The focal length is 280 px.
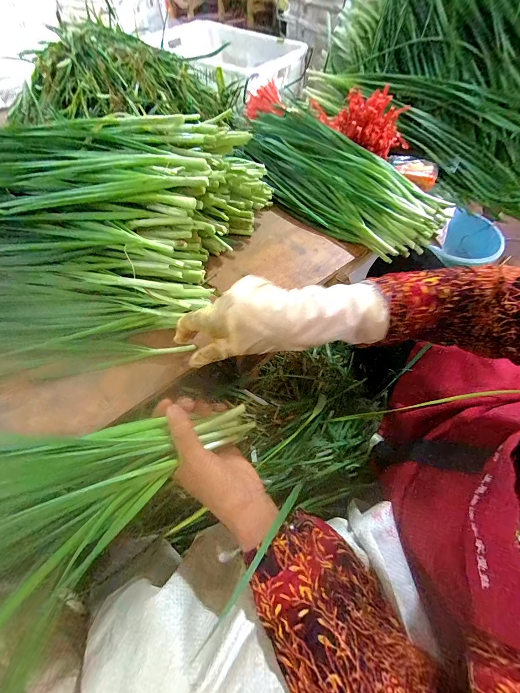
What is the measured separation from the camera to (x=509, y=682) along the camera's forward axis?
0.549 ft

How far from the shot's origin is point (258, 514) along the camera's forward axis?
0.769 feet

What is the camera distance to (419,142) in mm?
502

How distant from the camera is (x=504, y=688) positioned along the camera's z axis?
0.550 ft

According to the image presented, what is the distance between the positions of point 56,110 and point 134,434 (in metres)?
0.90

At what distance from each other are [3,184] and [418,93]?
672 mm

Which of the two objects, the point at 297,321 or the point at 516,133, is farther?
the point at 516,133

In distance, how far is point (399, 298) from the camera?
0.26 meters

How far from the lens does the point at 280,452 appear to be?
49.5 cm

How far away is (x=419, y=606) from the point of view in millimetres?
264

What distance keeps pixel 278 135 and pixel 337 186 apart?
0.611ft

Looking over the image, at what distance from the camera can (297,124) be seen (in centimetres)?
50.8

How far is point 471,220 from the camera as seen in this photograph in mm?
976

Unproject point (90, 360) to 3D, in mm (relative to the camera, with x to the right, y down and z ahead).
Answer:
(-192, 15, 315)

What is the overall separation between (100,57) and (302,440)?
1032 millimetres

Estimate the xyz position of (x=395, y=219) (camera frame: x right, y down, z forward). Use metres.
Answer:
(0.194, -0.181, 0.399)

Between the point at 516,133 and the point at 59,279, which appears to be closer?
the point at 59,279

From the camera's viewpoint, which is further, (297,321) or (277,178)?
(277,178)

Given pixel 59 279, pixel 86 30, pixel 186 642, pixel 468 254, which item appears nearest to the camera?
pixel 186 642

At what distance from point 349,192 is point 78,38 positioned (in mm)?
830

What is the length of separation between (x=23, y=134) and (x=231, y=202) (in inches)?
9.75

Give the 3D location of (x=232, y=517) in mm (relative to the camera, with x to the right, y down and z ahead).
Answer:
(-23, 141, 229)

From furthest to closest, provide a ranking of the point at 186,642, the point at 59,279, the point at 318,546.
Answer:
1. the point at 59,279
2. the point at 318,546
3. the point at 186,642
